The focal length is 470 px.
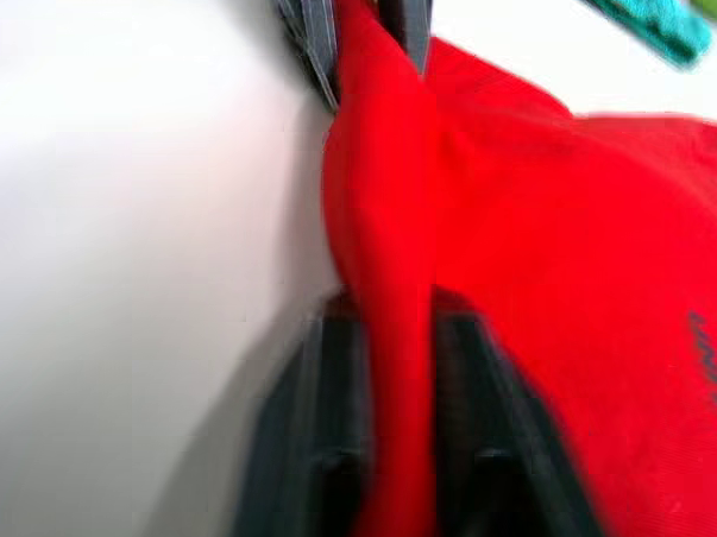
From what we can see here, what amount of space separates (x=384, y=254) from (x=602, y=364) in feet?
0.18

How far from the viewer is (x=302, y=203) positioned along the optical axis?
0.12 meters

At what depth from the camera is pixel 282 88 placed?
142 mm

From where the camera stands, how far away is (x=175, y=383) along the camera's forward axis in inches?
3.24

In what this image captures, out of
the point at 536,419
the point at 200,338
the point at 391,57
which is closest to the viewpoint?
the point at 536,419

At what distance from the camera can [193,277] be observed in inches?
3.73

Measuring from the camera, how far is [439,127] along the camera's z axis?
13.3 cm

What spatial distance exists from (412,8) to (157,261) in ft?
0.35

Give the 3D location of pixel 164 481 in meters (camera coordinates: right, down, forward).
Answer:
(-0.031, 0.034, 0.074)

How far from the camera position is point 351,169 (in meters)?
0.10

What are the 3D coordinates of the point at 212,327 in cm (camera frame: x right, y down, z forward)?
(-2.8, 1.1, 9.0)

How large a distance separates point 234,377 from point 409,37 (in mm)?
115

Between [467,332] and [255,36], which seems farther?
[255,36]

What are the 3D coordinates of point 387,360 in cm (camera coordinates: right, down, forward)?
(0.4, 1.4, 6.9)

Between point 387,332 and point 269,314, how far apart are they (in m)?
0.03

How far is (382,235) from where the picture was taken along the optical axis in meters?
0.09

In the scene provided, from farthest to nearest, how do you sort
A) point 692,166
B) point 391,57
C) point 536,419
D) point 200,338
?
point 692,166, point 391,57, point 200,338, point 536,419

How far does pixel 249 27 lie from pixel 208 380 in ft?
0.40

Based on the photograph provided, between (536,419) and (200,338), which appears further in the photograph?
(200,338)

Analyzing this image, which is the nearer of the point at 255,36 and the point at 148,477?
the point at 148,477

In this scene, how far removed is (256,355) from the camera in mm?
89

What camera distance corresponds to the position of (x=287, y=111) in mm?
137

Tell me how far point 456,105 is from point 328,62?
0.04 metres
